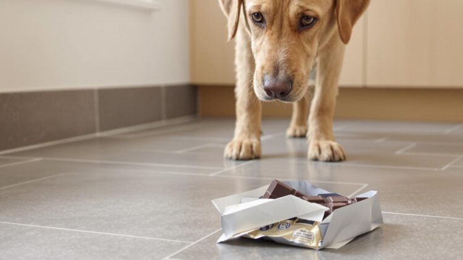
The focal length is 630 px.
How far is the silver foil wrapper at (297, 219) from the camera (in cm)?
125.7
